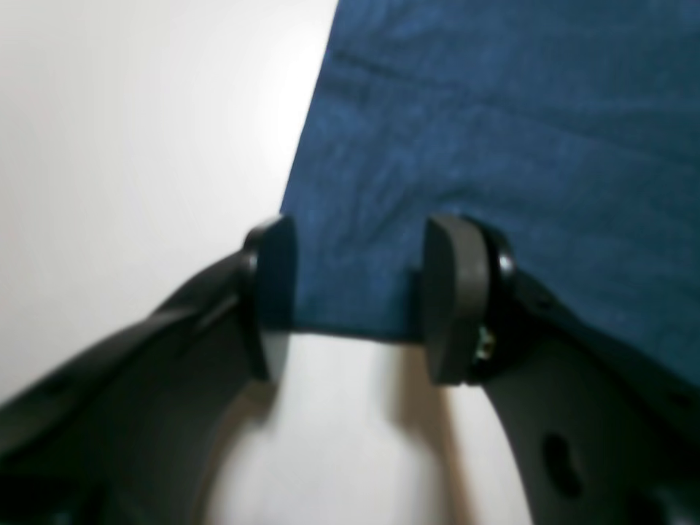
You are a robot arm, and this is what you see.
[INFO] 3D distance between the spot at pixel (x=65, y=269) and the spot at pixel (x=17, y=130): 52 mm
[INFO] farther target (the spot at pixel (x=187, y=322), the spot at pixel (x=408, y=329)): the spot at pixel (x=408, y=329)
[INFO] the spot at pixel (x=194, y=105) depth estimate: 145 mm
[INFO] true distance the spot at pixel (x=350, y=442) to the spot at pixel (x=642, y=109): 178 mm
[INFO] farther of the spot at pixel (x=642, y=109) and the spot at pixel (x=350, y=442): the spot at pixel (x=642, y=109)
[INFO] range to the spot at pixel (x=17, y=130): 141 mm
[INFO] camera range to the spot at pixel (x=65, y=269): 136 mm
